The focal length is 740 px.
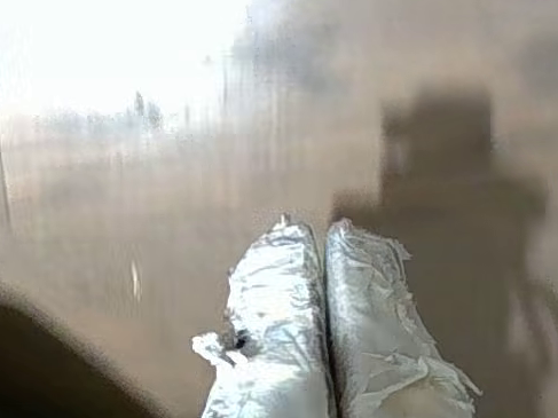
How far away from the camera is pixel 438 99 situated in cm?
51.9

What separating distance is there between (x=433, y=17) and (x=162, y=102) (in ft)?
0.625

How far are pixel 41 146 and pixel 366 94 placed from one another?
228 mm

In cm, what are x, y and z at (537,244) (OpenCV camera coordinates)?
(18.8, 2.7, 54.5)

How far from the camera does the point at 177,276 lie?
545 mm

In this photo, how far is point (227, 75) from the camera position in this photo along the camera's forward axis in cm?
51.3

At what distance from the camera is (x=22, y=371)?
0.560 meters

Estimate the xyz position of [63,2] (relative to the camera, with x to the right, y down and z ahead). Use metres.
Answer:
(-0.144, -0.135, 0.501)

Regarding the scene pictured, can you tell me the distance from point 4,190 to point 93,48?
0.120 meters

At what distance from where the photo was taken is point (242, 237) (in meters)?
0.542

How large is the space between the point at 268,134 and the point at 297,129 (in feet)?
0.066

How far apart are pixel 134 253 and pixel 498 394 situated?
12.01 inches

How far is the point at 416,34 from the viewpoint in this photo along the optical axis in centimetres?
51.0

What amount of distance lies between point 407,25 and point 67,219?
0.272 metres

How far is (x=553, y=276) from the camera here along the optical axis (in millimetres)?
551

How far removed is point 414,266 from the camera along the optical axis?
54.9 centimetres

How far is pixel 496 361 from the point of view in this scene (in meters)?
0.568

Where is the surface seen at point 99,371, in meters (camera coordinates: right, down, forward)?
(-0.141, 0.127, 0.562)
